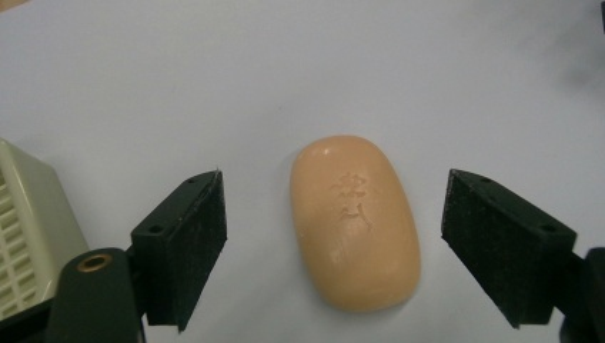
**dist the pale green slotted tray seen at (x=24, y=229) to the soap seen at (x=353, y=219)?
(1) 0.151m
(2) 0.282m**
1

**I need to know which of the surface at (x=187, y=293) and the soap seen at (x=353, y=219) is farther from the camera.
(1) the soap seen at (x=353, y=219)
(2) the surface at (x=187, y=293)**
1

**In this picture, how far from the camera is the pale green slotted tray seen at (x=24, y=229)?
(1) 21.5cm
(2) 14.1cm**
2

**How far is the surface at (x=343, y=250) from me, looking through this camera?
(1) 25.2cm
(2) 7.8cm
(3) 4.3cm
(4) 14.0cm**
4

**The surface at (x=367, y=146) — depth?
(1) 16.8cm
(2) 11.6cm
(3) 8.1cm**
1

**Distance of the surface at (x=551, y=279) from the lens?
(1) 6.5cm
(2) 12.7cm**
1

